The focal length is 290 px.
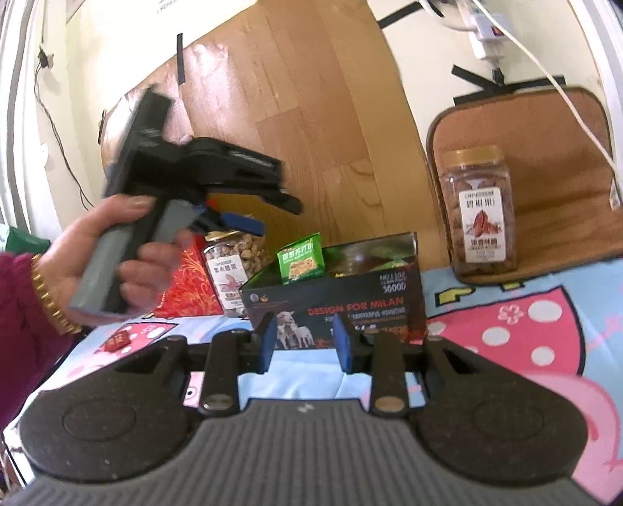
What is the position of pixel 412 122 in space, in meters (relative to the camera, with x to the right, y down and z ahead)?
(0.172, -0.200, 0.404)

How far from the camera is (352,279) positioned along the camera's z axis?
273 millimetres

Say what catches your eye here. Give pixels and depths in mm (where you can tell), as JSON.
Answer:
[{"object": "green snack packet", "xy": [301, 260], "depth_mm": 389}, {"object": "open dark printed cardboard box", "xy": [334, 308]}]

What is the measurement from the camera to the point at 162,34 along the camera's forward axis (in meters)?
0.470

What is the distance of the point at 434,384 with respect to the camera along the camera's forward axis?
67mm

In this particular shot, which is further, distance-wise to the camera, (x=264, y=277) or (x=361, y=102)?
(x=361, y=102)

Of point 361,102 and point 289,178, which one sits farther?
point 289,178

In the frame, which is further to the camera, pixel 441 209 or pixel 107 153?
pixel 107 153

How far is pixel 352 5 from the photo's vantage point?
1.153 ft

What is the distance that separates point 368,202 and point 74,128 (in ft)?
3.000

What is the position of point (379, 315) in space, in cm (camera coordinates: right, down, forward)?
(7.5, 6.6, 27.4)

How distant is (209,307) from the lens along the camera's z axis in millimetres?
499

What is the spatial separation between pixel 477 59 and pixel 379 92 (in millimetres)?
181

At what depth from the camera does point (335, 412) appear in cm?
5.4

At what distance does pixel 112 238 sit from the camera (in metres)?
0.164

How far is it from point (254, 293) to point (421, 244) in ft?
0.995

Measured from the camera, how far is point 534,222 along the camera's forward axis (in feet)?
1.171

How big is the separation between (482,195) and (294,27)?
40.4 cm
